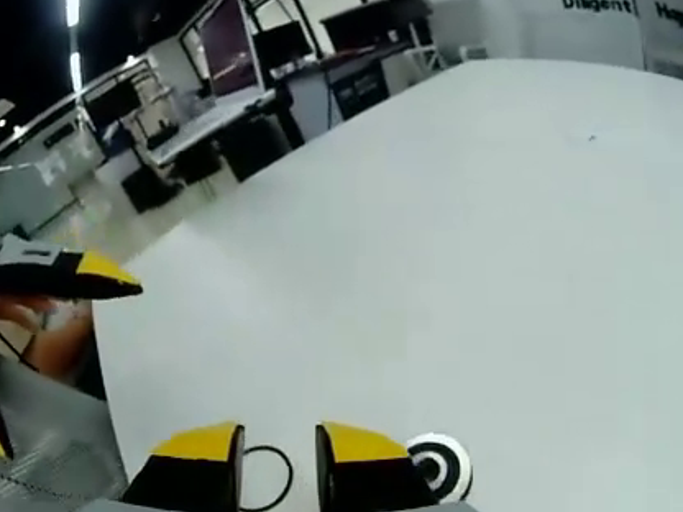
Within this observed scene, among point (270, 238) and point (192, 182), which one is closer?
point (270, 238)

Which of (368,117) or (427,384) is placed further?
(368,117)

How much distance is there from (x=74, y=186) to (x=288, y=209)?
201.85 inches

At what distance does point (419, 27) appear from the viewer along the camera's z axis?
201.1cm

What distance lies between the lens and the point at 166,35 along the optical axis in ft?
13.024

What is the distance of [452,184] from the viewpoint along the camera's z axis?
0.359m

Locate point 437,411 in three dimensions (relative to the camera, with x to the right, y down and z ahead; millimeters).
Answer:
(56, 85, 175)

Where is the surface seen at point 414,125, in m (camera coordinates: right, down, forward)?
(0.129, -0.217, 0.549)

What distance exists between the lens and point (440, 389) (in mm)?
185

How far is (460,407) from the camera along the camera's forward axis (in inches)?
6.78

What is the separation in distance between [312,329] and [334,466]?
0.171 m

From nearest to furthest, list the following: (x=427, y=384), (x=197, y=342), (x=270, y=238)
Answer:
(x=427, y=384)
(x=197, y=342)
(x=270, y=238)

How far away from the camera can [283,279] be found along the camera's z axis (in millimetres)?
314

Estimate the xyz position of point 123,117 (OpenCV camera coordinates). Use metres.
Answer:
(-2.225, -1.485, 2.907)

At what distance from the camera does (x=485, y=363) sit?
0.620ft

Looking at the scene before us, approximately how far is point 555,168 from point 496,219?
12.4cm

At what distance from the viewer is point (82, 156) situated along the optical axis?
12.622 feet

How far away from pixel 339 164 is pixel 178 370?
0.363 meters

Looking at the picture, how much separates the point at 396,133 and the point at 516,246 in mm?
344

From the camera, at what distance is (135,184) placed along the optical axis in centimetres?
315.5

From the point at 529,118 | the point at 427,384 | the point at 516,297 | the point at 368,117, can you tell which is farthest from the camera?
the point at 368,117

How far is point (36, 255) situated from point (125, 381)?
0.464ft

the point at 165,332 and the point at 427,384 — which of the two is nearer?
the point at 427,384
